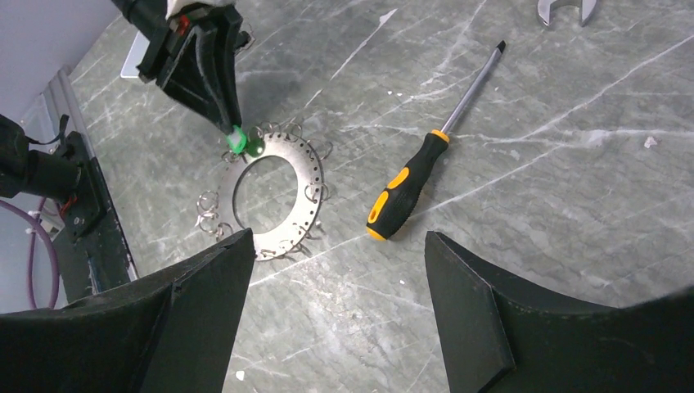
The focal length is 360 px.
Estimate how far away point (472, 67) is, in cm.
31.7
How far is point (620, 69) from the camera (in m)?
0.264
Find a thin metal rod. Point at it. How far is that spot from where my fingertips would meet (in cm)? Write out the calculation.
Where the fingertips would meet: at (339, 239), depth ≈ 14.9 cm
Thin metal rod: at (454, 118), depth ≈ 30.5 cm
Ahead = object depth − fingertip depth = 30.5 − 14.9 = 15.6 cm
Right of the fingertips ≈ 9.3 cm
Down from the fingertips ≈ -8.4 cm
Straight-line distance = √(ahead² + right² + down²) = √(15.6² + 9.3² + (-8.4)²) = 20.0 cm
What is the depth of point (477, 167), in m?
0.291
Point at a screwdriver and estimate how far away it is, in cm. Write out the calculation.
Location: (396, 202)
Edges: (373, 237), (503, 41)
Apparent size = √((503 − 373)² + (237 − 41)²) = 235 px
Physical size ≈ 20.2 cm
Distance from the camera = focal length × physical size ÷ apparent size = 360 × 20.2 ÷ 235 = 30.9 cm
